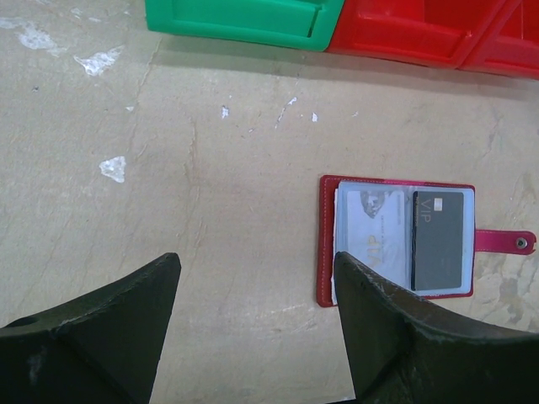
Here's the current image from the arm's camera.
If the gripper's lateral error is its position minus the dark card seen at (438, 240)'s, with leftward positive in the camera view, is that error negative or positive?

Positive.

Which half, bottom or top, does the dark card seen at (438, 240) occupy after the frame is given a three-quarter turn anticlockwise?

Bottom.

